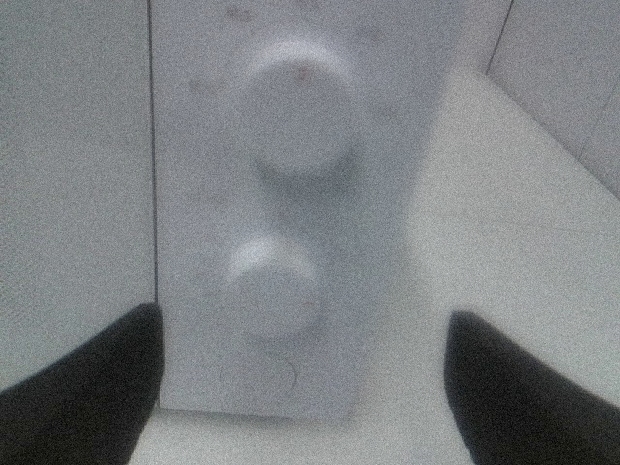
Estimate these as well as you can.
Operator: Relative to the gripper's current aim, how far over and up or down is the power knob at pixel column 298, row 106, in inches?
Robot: 0.1 inches to the left; 2.0 inches up
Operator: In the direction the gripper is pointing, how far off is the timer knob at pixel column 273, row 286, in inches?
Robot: 2.1 inches
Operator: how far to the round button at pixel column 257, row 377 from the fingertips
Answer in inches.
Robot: 4.4 inches
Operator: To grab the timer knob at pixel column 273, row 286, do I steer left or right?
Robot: left
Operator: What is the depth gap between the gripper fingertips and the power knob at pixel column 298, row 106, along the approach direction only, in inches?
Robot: 1.6 inches
